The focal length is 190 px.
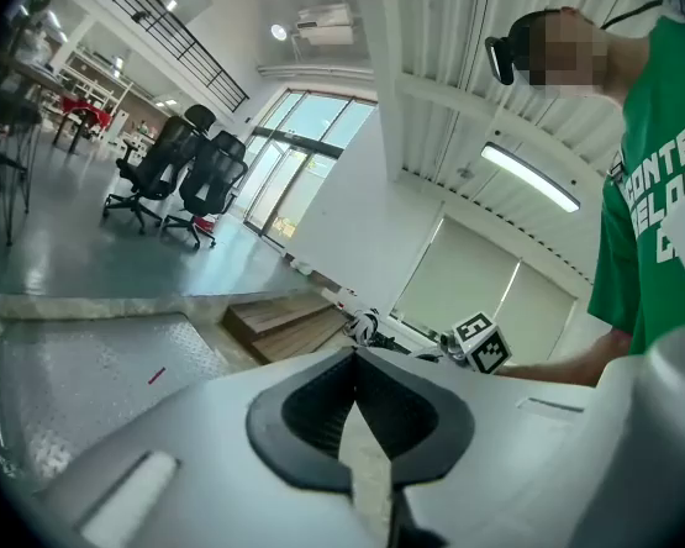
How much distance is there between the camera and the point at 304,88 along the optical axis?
4099mm

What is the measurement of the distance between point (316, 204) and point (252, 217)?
203.3 centimetres

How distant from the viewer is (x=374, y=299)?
3.242 meters

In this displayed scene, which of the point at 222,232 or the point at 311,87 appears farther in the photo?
the point at 311,87

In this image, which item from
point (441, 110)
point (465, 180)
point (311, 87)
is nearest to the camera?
point (441, 110)

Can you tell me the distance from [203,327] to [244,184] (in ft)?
15.680

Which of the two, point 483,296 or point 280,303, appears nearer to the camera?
point 280,303

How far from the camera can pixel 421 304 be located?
3166 mm

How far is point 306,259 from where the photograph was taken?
3590 mm

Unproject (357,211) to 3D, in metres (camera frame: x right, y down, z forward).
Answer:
(0.269, -1.162, 3.342)

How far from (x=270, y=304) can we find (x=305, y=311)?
1.449 ft

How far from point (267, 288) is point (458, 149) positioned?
283.2 cm

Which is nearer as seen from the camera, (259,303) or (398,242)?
(259,303)

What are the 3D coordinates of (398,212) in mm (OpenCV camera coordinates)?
(994, -1096, 3142)

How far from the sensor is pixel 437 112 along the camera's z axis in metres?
1.457

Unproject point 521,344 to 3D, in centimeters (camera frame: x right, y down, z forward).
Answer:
(335.1, 143.9, 258.1)

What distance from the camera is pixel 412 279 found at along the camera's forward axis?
3216 millimetres

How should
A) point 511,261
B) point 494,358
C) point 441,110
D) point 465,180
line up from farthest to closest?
point 511,261, point 465,180, point 441,110, point 494,358

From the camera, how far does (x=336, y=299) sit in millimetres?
3218

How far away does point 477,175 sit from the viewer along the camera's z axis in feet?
6.662

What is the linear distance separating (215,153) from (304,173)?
307.5 cm

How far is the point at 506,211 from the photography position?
229.5 cm

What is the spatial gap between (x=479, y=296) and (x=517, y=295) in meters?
0.807
